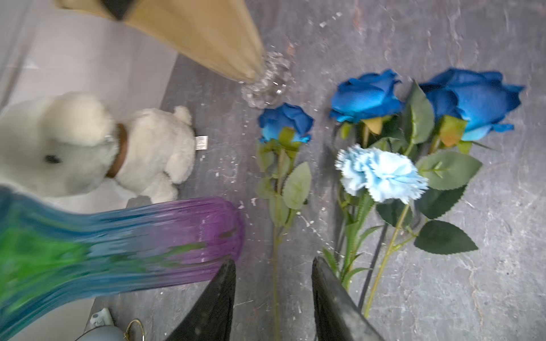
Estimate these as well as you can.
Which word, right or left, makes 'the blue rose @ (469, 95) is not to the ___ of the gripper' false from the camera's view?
right
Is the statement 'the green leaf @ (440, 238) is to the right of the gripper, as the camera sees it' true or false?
true
